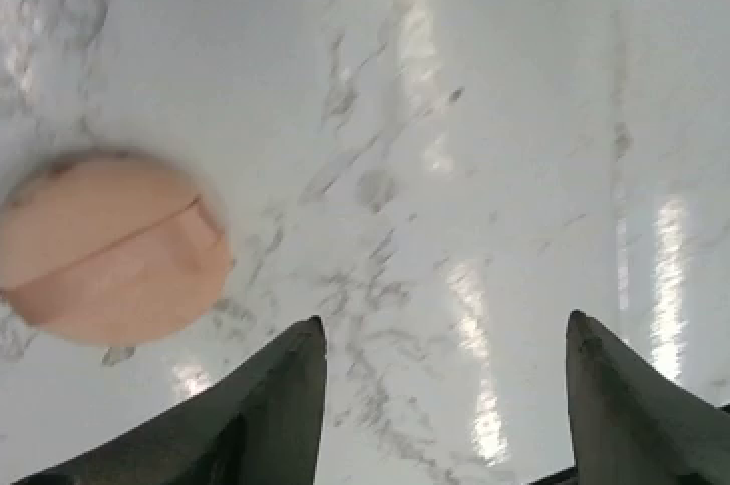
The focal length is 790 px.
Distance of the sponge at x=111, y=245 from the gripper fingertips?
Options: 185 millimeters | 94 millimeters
94 millimeters
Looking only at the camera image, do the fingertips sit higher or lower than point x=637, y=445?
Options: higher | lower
higher
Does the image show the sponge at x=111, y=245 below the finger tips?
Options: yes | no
no
